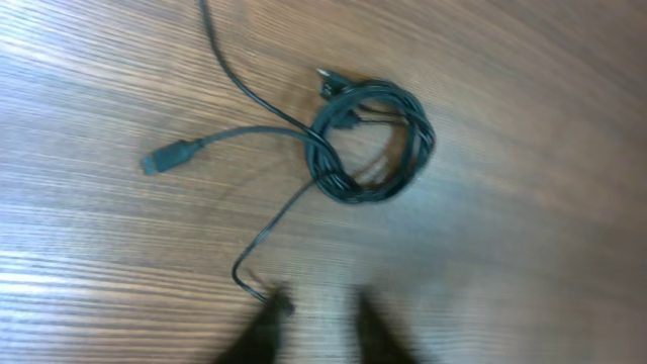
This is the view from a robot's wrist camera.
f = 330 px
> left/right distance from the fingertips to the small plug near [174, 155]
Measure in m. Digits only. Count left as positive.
+0.095
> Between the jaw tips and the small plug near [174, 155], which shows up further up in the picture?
the small plug near [174, 155]
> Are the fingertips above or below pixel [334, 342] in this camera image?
above
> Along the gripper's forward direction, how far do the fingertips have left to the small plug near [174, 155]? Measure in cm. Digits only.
12.3
